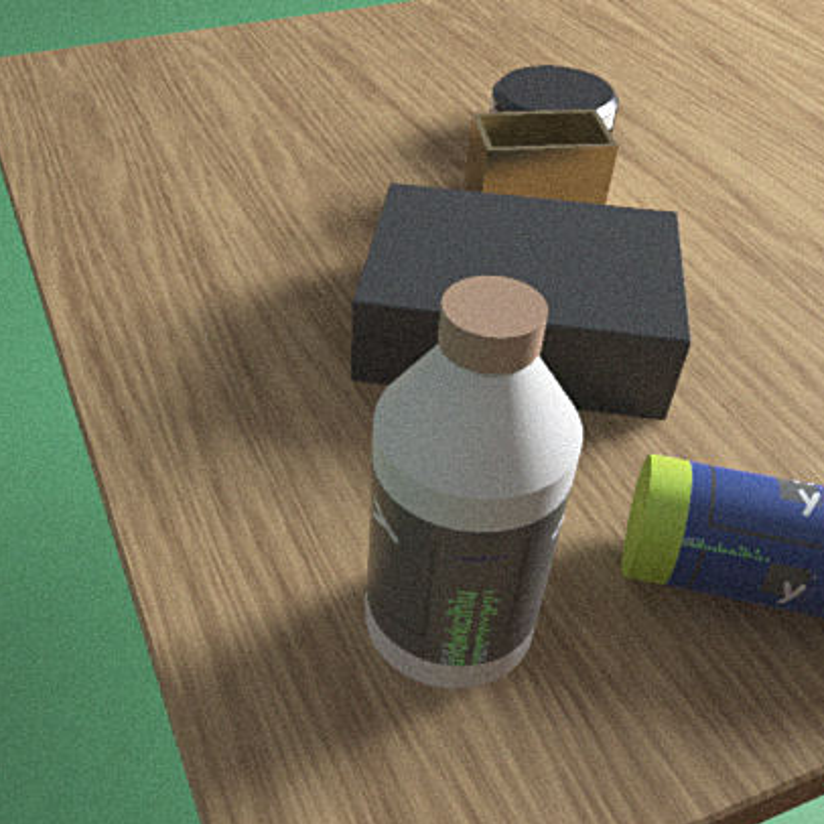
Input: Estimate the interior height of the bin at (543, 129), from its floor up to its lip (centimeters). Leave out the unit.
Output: 4
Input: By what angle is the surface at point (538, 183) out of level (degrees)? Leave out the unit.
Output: 90
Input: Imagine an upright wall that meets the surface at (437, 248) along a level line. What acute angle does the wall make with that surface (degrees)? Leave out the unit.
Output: 90
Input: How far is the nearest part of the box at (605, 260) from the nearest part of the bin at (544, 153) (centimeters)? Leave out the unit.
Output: 5
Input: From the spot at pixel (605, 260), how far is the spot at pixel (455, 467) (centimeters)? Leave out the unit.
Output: 24
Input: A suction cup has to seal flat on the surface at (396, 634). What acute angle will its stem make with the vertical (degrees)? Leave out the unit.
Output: 90
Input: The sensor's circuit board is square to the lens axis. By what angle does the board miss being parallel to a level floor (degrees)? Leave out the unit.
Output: 49
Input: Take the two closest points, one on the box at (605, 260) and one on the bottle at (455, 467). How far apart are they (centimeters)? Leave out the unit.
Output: 10
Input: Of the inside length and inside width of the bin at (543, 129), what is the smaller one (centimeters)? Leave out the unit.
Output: 4
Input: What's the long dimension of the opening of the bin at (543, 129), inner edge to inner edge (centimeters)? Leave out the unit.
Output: 7
